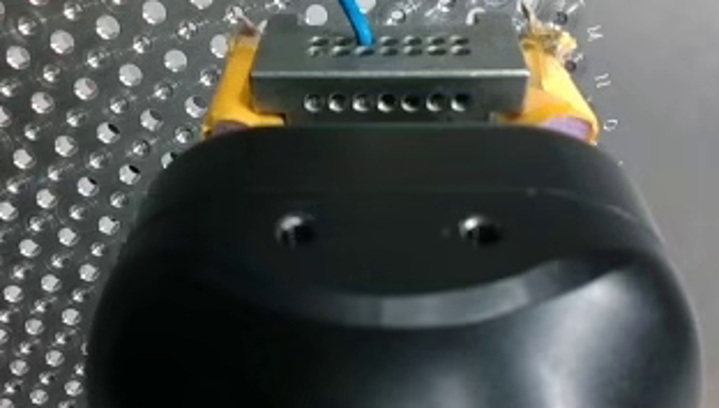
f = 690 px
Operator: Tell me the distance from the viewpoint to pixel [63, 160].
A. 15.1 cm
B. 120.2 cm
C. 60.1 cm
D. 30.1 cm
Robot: D
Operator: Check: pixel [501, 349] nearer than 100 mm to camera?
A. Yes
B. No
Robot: A
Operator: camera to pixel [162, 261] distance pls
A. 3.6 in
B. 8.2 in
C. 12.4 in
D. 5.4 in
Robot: A
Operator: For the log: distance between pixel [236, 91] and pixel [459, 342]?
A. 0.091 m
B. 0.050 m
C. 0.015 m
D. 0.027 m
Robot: A
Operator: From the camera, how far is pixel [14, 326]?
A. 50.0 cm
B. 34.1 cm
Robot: B
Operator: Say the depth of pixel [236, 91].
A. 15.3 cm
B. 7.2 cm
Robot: A
